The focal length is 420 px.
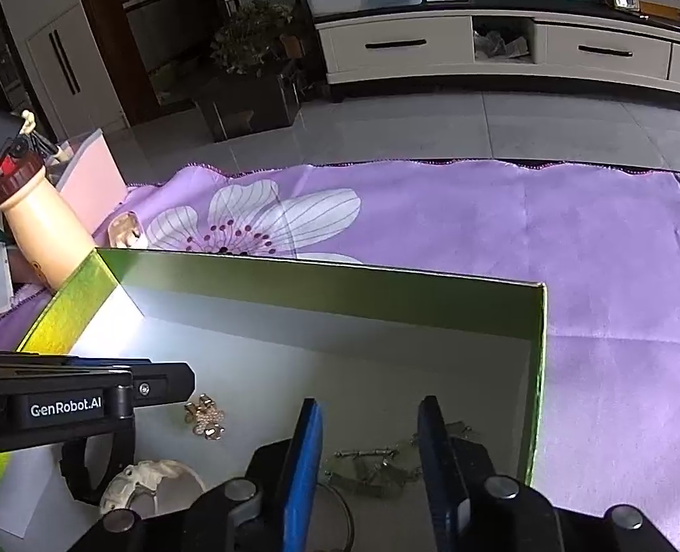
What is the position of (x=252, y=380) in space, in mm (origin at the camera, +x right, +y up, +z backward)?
(-52, -61, -238)

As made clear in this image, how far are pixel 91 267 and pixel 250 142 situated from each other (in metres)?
1.483

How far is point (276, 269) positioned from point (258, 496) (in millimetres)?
135

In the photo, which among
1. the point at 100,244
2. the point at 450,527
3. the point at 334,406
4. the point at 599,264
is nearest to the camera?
the point at 450,527

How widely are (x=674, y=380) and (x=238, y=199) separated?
39.0 cm

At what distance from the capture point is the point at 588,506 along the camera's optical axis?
5.68 inches

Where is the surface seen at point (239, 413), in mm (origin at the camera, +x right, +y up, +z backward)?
(-58, -77, -224)

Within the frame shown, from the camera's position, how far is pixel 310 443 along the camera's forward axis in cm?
9.5

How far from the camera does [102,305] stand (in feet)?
0.865

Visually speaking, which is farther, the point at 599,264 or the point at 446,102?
the point at 446,102

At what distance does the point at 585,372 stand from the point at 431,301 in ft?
0.335

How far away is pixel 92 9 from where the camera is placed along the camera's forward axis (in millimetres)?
1769

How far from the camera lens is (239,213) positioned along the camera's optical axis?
366mm

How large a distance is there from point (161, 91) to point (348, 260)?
291.3 centimetres

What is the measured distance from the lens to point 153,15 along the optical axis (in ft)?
7.893

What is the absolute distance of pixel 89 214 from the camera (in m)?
0.424

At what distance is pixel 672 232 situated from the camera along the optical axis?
0.249 meters

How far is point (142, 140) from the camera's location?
206.8 cm

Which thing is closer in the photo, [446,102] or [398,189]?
[398,189]

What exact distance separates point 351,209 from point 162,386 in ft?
0.718

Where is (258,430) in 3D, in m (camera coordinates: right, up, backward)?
(-0.046, -0.083, -0.214)

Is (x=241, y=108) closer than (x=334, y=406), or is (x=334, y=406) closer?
(x=334, y=406)

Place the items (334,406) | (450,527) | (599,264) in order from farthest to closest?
(599,264) > (334,406) > (450,527)
